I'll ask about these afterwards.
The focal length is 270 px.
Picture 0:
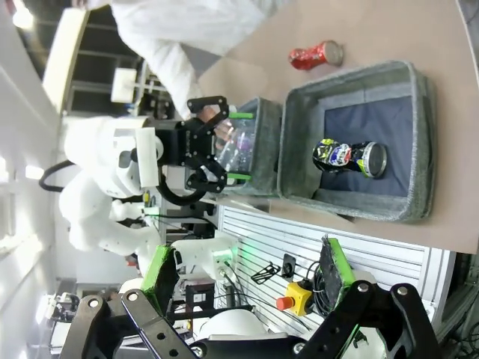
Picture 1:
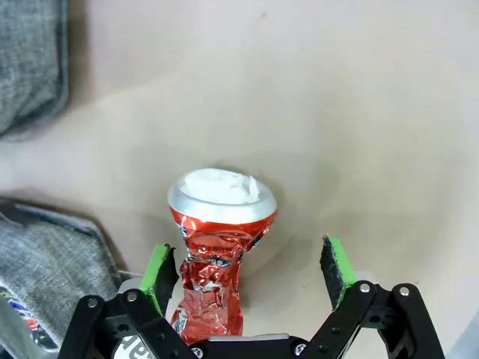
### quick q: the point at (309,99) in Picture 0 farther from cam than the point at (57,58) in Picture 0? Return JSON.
{"estimate": false}

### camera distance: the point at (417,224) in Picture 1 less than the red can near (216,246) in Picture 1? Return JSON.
{"estimate": false}

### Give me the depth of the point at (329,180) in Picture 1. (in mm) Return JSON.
{"estimate_mm": 144}

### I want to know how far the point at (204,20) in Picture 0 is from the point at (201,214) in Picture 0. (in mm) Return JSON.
{"estimate_mm": 2299}

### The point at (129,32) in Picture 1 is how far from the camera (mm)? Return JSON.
{"estimate_mm": 129}

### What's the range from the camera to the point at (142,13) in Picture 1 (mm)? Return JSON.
{"estimate_mm": 123}

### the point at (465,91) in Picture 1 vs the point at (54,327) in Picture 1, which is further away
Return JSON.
{"estimate": "point at (54,327) in Picture 1"}

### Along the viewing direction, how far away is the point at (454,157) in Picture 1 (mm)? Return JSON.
{"estimate_mm": 122}

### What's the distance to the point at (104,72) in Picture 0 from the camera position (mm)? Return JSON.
{"estimate_mm": 4972}

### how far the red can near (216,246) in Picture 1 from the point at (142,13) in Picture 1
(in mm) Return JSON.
{"estimate_mm": 129}

